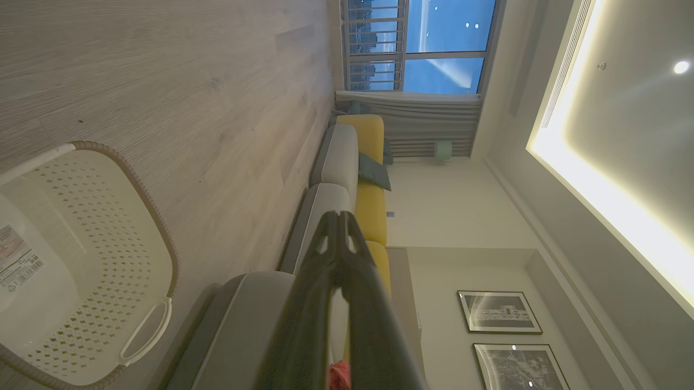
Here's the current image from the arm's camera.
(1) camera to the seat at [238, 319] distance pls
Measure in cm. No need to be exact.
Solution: roughly 70 cm
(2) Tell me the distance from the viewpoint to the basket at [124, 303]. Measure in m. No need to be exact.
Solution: roughly 0.44 m
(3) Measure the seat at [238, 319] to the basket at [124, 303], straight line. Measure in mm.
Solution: roughly 312 mm
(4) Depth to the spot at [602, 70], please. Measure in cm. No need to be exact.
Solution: roughly 268 cm
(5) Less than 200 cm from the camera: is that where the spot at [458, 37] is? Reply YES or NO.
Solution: NO
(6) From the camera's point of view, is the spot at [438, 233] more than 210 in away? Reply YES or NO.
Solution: NO
